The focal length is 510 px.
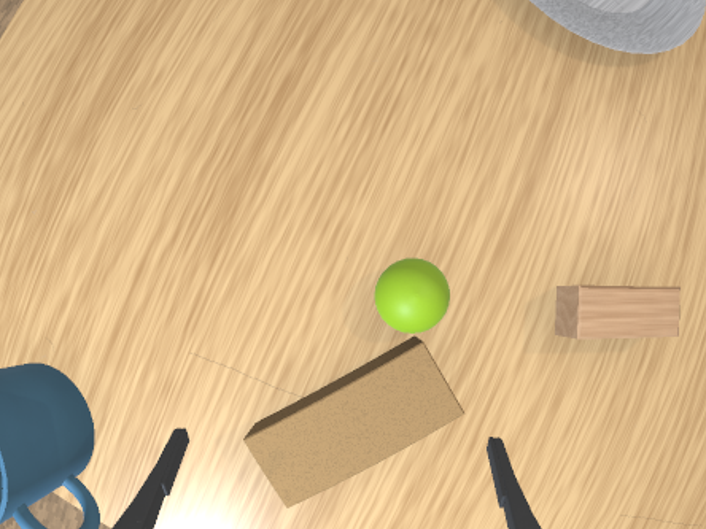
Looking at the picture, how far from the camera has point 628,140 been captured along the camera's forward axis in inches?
11.59

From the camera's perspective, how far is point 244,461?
0.928 ft

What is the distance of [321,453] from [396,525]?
8.2 cm

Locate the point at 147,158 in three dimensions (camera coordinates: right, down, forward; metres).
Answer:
(-0.127, -0.064, 0.293)

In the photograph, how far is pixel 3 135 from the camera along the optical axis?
0.964 feet

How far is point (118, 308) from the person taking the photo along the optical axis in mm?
288

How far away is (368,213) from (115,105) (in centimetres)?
17.8

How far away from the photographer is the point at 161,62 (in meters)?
0.296

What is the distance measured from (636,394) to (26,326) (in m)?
0.394

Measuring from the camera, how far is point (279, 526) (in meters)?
0.281

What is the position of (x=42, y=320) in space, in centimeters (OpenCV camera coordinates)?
(-19.9, 3.9, 28.7)

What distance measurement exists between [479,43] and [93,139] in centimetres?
25.6

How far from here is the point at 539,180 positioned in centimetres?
29.3

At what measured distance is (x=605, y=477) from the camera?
0.926ft
